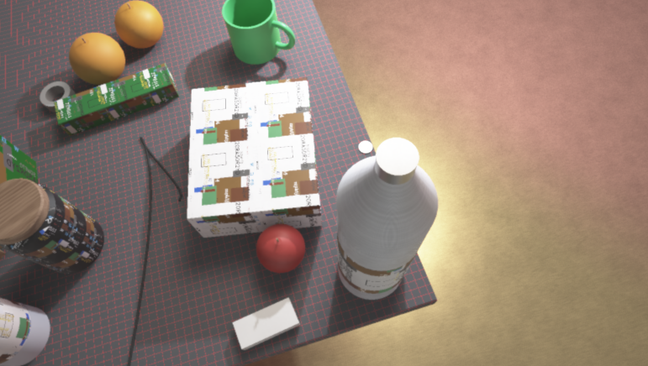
How far does the camera sit from the box @ (252, 159)?
(A) 11 inches
(B) 23 inches
(B)
Which one is closer to the lens, the mug @ (257, 37) or the spot at (463, 28), in this image?
(A) the mug @ (257, 37)
(B) the spot at (463, 28)
(A)
What is the depth value of the block @ (266, 324)?
(A) 3 inches
(B) 22 inches
(C) 6 inches
(D) 12 inches
(B)
In this picture, how far from the camera is the bottle @ (382, 218)?
(A) 14 inches
(B) 57 inches
(C) 28 inches
(A)
Estimate the real-world distance between the box @ (252, 159) and the mug @ (257, 37).
(A) 19 inches
(B) 9 inches
(B)
Tell me how far into the scene the spot at (641, 352) sits, measured from the camera.
(A) 16 inches
(B) 44 inches
(C) 27 inches
(B)
Is the spot at (134, 44) nearer to the camera than the spot at (359, 96), or the other way round?
(A) the spot at (134, 44)
(B) the spot at (359, 96)
(A)
